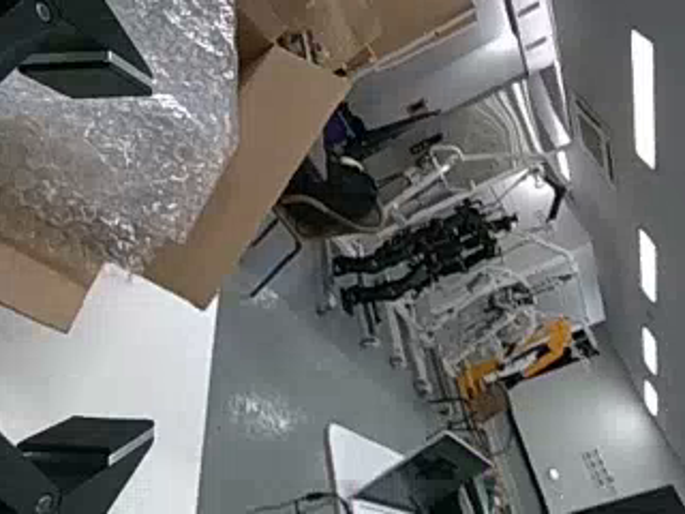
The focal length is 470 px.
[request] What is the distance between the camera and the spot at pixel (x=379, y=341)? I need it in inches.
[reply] Estimated at 147.6 inches.
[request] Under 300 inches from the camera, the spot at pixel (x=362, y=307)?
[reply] yes
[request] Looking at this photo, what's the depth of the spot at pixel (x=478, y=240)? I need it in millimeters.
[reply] It's 3134 millimeters away.
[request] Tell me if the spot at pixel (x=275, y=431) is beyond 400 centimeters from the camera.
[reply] no
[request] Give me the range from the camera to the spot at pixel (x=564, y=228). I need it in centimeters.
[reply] I'd say 645.1 centimeters.
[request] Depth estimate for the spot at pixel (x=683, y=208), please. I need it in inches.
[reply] I'd say 141.1 inches.
